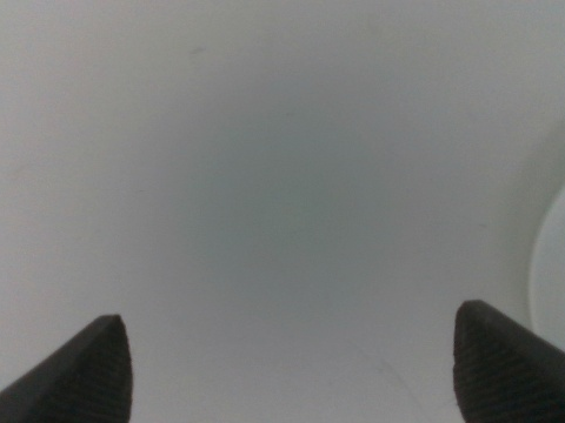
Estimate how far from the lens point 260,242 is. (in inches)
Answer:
12.8 in
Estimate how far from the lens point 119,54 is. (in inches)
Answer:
14.0 in
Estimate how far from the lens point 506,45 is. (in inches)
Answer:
12.4 in
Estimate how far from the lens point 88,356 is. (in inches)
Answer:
3.8 in
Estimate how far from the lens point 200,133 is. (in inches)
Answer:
13.4 in
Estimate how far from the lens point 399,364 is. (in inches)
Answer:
11.9 in
